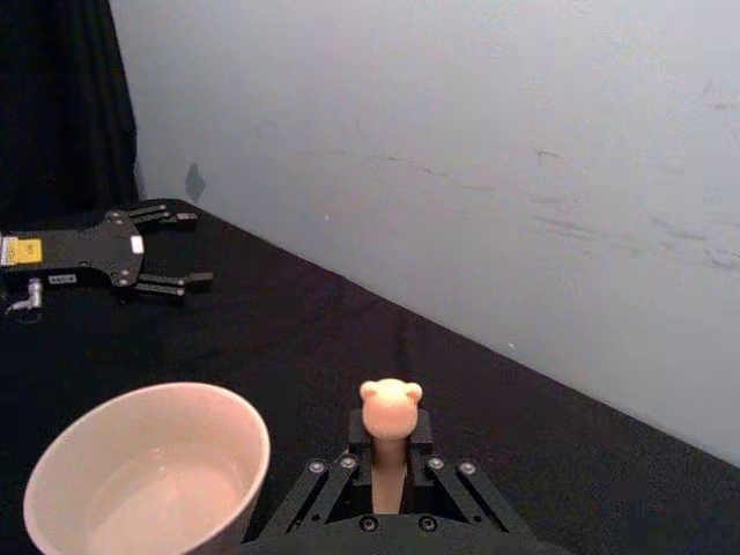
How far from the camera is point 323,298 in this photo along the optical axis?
23.01 inches

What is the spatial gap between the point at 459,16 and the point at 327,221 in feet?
0.996

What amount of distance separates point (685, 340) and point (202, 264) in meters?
0.577

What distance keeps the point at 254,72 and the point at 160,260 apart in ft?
0.980

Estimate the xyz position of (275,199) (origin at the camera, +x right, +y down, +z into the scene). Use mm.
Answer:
(-139, -119, 694)

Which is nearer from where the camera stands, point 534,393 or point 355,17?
point 534,393

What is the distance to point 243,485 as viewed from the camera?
0.314 metres

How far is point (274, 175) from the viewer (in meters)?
0.678

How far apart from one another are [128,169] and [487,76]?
0.797 metres

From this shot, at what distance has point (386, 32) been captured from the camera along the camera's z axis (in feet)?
1.577

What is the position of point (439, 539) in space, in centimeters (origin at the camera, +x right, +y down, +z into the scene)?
(1.5, 5.5, 9.4)

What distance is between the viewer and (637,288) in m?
0.400

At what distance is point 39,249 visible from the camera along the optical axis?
13.73 inches

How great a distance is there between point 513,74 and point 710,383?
1.048 ft

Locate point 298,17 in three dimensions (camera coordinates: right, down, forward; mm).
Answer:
(-83, -317, 551)

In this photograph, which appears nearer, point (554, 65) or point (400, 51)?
point (554, 65)

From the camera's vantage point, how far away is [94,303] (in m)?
0.542

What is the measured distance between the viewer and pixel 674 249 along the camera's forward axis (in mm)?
372

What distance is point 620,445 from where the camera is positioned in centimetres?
40.0

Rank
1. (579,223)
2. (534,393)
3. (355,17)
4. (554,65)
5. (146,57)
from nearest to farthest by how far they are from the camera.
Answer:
(554,65)
(579,223)
(534,393)
(355,17)
(146,57)

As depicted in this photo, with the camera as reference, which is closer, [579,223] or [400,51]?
[579,223]

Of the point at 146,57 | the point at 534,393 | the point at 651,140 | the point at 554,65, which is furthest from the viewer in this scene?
the point at 146,57

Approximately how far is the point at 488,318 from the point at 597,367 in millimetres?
119
